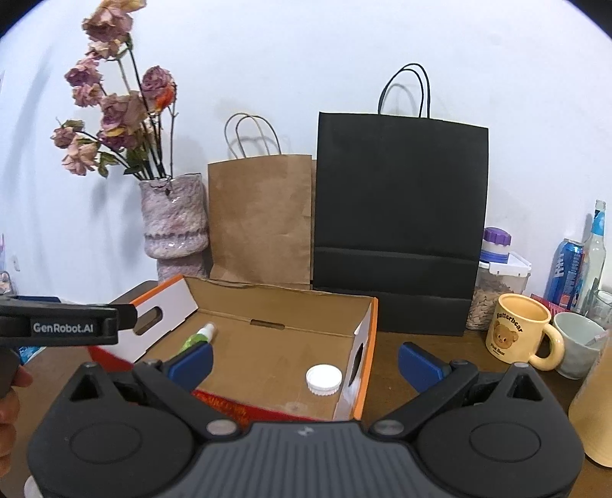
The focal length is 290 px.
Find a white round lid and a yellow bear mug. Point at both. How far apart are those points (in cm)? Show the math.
White round lid: pixel (323, 379), depth ≈ 31.4 cm
Yellow bear mug: pixel (522, 331), depth ≈ 31.2 cm
Difference in the image plane ≈ 28.8 cm
Depth difference = 31.4 - 31.2 = 0.2 cm
Total distance = sqrt(difference in the image plane^2 + depth difference^2) = sqrt(28.8^2 + 0.2^2) = 28.8 cm
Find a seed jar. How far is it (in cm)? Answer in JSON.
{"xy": [497, 284], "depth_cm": 38.5}
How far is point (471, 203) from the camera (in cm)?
35.1
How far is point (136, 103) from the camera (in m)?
0.321
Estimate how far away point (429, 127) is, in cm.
33.5
